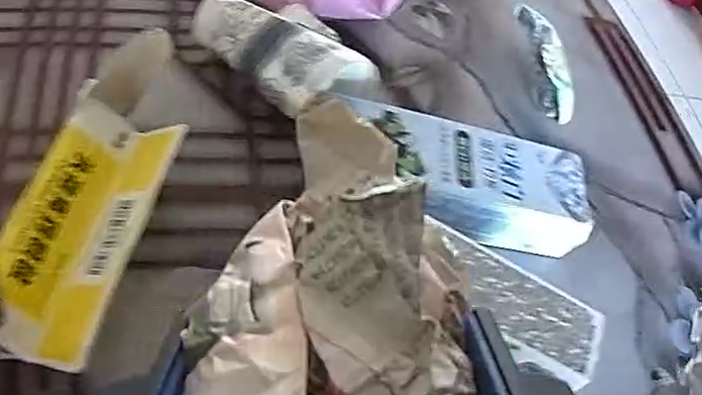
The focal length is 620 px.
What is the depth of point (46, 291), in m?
0.220
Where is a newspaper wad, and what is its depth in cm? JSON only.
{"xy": [371, 324], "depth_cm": 9.5}
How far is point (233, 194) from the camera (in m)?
0.303
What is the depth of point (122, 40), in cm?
34.4
